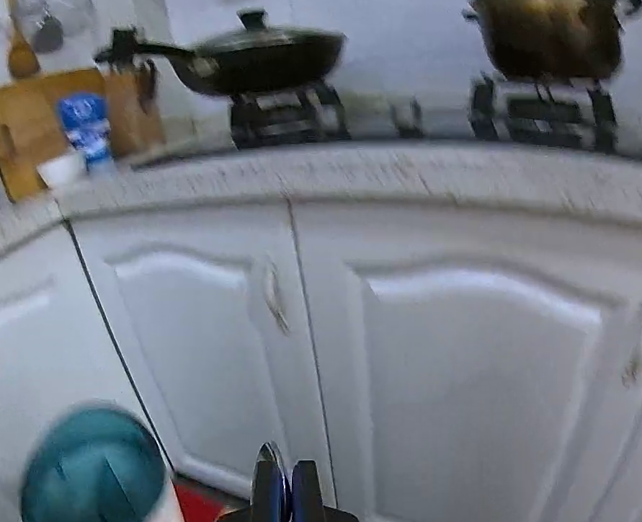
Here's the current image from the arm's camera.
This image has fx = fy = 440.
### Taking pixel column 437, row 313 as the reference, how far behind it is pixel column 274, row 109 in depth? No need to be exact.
11 in.

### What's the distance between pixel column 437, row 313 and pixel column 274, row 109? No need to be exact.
19 in.

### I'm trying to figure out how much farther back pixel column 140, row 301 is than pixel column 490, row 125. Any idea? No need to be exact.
6 in.

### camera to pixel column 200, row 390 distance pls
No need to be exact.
30 in.

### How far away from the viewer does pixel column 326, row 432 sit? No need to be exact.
26 in.

